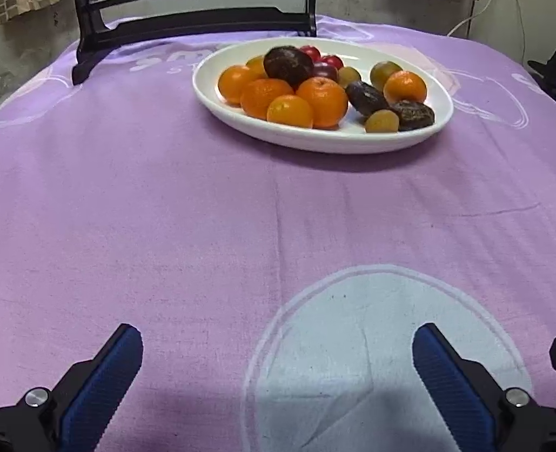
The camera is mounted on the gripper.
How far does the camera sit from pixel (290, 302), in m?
Estimated at 0.170 m.
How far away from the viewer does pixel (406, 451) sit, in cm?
Depth: 11.6 cm.
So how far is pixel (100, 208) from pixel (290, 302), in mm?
Somewhere around 150 mm.
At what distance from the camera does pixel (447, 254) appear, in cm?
It's 19.3 cm away.
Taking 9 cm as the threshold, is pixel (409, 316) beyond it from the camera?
yes
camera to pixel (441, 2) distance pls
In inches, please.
Its depth is about 33.5 in.
